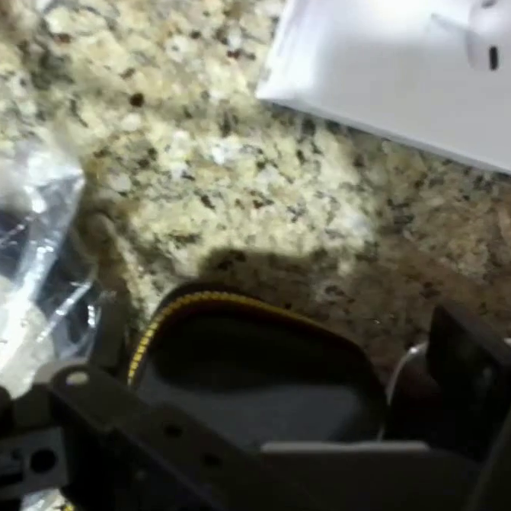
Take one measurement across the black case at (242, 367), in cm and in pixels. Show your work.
Real size ≈ 9.4 cm
Endpoints: (150, 321), (377, 434)
Size in pixels = √((377 - 150)² + (434 - 321)²) = 254 px
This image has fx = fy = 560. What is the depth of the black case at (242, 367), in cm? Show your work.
Depth = focal length × real size / size in pixels = 560 × 9.4 / 254 = 20.7 cm
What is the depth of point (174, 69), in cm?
21.2
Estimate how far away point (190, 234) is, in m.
0.233
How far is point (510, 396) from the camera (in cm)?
12.5
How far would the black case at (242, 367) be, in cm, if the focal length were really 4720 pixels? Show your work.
Depth = focal length × real size / size in pixels = 4720 × 9.4 / 254 = 174.7 cm
